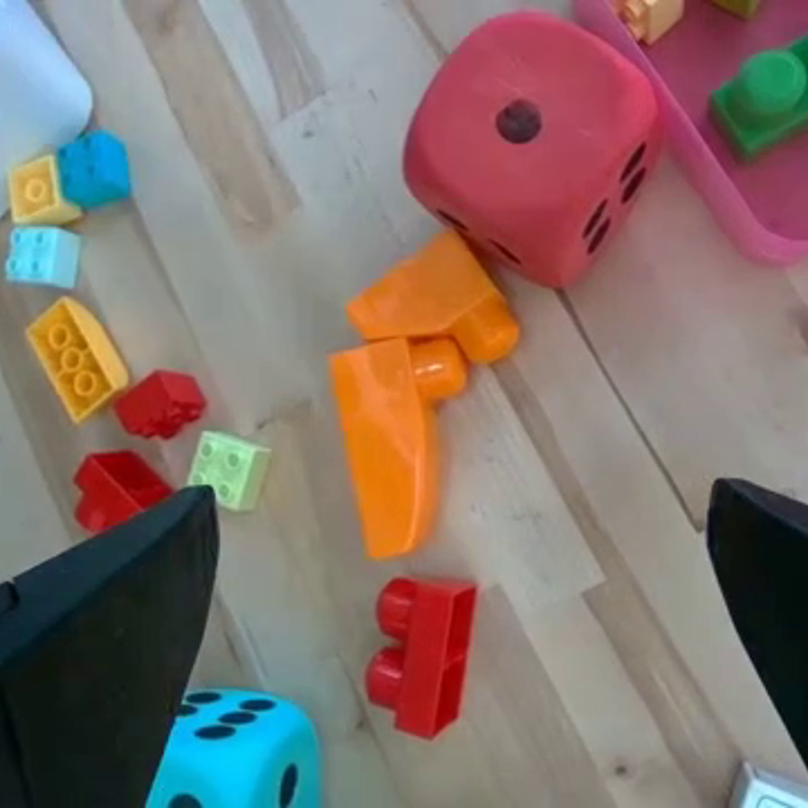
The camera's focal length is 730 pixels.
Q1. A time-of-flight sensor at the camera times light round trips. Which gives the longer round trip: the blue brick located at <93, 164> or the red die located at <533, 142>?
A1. the blue brick

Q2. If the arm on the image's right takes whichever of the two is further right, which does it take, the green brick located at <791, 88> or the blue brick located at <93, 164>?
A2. the green brick

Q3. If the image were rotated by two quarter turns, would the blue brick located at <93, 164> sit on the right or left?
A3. right

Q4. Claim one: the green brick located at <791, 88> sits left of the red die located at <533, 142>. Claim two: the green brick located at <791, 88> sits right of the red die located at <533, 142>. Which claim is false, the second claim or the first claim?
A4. the first claim

